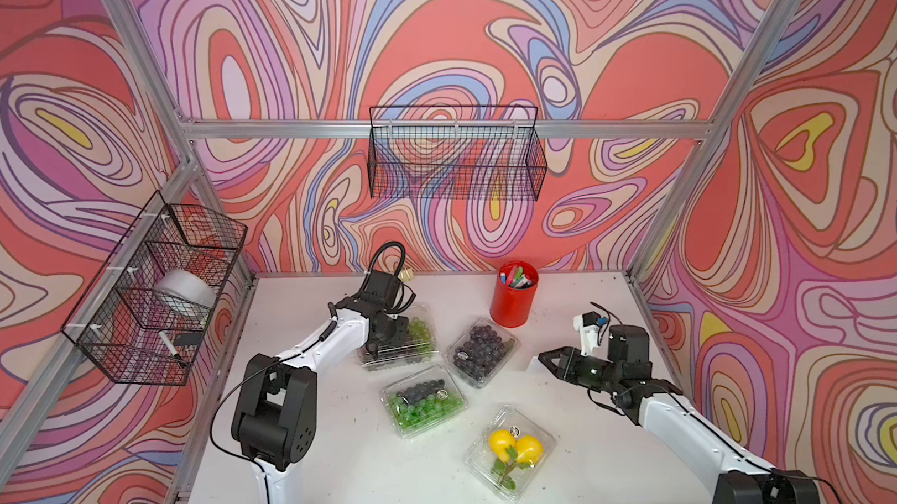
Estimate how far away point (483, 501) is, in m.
0.83
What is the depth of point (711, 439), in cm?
50.7
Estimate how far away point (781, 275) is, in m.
0.75
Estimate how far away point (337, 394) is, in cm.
97.2
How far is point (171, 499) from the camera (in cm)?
86.8
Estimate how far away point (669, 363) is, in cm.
108.4
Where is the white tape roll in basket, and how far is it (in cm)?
(188, 286), 75.4 cm
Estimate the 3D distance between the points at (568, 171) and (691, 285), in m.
0.42
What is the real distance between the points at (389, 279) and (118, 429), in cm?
57.3
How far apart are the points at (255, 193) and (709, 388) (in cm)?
121.3
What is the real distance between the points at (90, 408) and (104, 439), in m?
0.07
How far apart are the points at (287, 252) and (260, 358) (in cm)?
73.7
